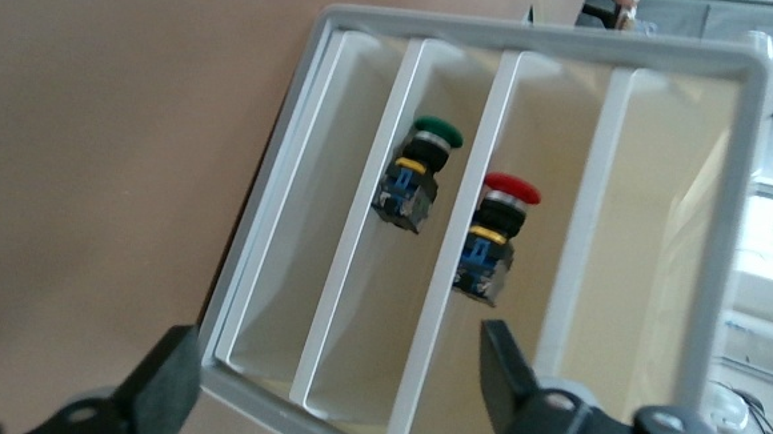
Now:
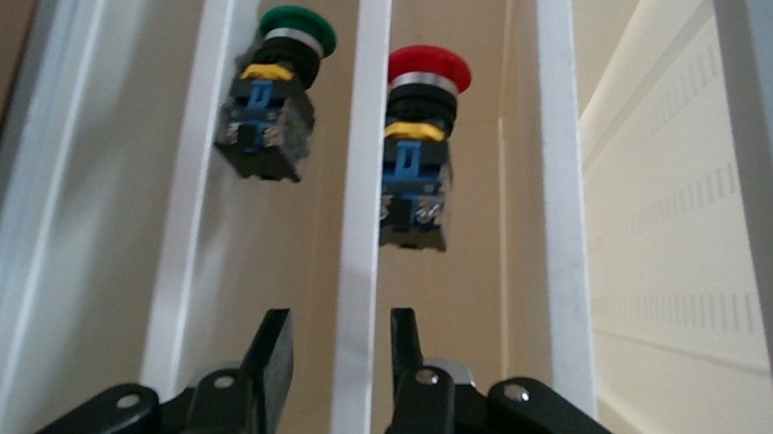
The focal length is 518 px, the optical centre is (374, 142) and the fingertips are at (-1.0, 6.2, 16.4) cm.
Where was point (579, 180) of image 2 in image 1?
[570, 301]
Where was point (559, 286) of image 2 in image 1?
[540, 357]
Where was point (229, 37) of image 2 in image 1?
[394, 134]
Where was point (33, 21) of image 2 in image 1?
[284, 104]
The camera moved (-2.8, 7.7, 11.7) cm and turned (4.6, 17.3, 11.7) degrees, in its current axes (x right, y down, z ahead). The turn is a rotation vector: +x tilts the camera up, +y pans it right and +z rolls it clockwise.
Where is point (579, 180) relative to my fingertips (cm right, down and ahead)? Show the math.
Same point in image 1: (570, 301)
Lens distortion: small
With the camera's turn undone = (570, 301) rotated by (-4.6, -17.3, -11.7) degrees = (439, 308)
Disparity in x = 439 - 579 = -140 px
Pixels from centre = 439 - 374 = 65 px
Depth = (focal length * move right - pixels from centre * move ahead) / disparity = (518 * (-2.8) - 65 * 11.7) / (-140) = (-1450.4 - 760.5) / (-140) = -2210.9 / (-140) = 15.8 cm
Right of the camera = (x - centre x) * depth / focal length = (579 - 374) * 15.8 / 518 = 6.3 cm
Down from the camera = (y - centre y) * depth / focal length = (180 - 142) * 15.8 / 518 = 1.2 cm
From the fingertips = (right, down, depth) - fingertips = (6.3, 1.2, 15.8) - (-1.0, 6.2, 16.4) = (7.3, -5.0, -0.6) cm
Between the fingers? no
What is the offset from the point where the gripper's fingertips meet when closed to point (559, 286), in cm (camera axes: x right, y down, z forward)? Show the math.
Same point in image 1: (540, 357)
Lens distortion: small
With the camera's turn undone = (540, 357) rotated by (-4.6, -17.3, -11.7) degrees = (425, 371)
Disparity in x = 425 - 559 = -134 px
Pixels from centre = 425 - 374 = 51 px
Depth = (focal length * move right - pixels from centre * move ahead) / disparity = (518 * (-2.8) - 51 * 11.7) / (-134) = (-1450.4 - 596.7) / (-134) = -2047.1 / (-134) = 15.3 cm
Right of the camera = (x - centre x) * depth / focal length = (559 - 374) * 15.3 / 518 = 5.5 cm
Down from the camera = (y - centre y) * depth / focal length = (286 - 142) * 15.3 / 518 = 4.3 cm
From the fingertips = (right, down, depth) - fingertips = (5.5, 4.3, 15.3) - (-1.0, 6.2, 16.4) = (6.5, -1.9, -1.1) cm
Between the fingers? no
